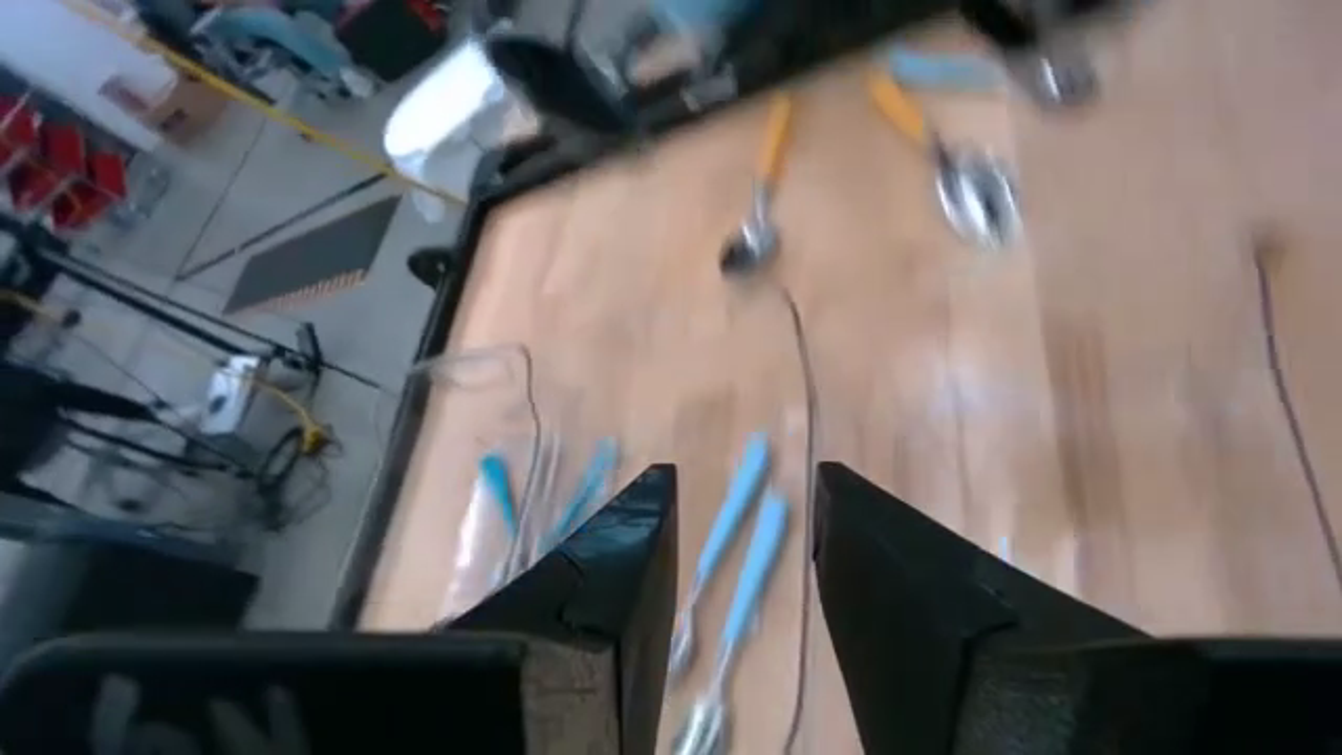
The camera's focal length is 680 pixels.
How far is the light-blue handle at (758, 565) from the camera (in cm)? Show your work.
Actual span ≈ 8.8 cm
Opposite edges: (734, 646), (780, 498)
Apparent span = sqrt((780 - 734)^2 + (646 - 498)^2) = 155 px
Depth = focal length * actual span / apparent span = 680 * 8.8 / 155 = 38.6 cm
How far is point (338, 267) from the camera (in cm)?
327.0
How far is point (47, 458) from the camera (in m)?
2.58
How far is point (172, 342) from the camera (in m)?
3.56
